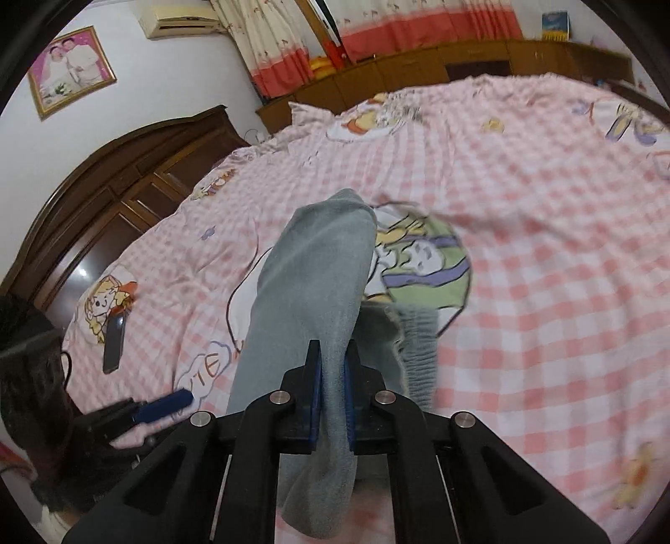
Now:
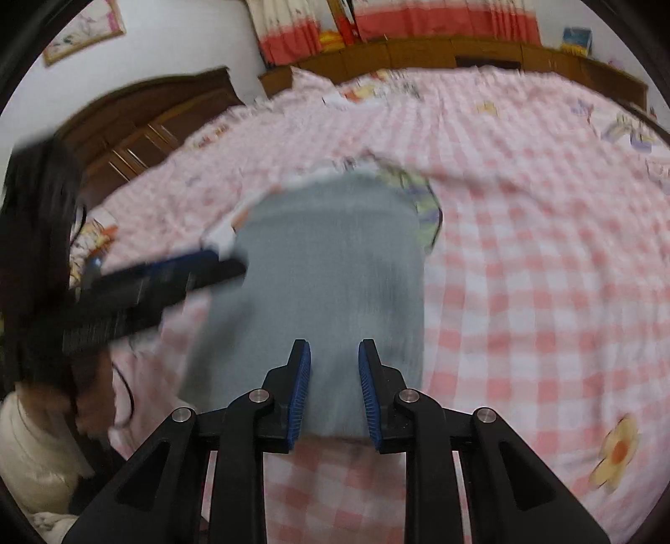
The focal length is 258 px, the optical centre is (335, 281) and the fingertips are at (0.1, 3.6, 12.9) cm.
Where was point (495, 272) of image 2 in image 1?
[527, 325]
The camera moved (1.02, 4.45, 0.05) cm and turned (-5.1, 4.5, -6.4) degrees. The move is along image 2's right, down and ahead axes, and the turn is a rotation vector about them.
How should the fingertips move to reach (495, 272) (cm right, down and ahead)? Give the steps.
Match in image 1: (527, 325)
Lens distortion: too large to triangulate
Estimated depth ≈ 18.5 cm
Right of the camera ≈ 13.2 cm
Down from the camera ≈ -0.7 cm
From the fingertips = (right, down, depth) − fingertips = (13.2, -0.7, 18.5) − (0.1, 3.6, 12.9) = (13.1, -4.3, 5.6) cm
Between the fingers? no
